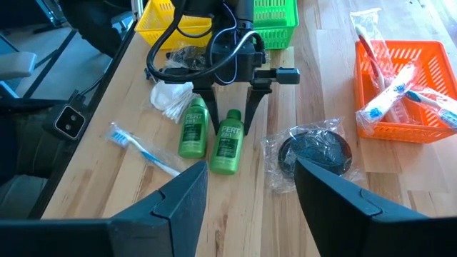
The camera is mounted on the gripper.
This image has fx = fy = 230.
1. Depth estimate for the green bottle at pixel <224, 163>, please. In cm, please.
31.0 cm.
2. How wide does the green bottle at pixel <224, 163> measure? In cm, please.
3.7 cm.
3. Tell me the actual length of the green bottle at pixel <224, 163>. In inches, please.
4.0 in.
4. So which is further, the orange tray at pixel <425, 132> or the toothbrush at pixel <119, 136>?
The toothbrush.
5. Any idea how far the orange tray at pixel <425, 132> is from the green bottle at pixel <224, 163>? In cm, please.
24.9 cm.
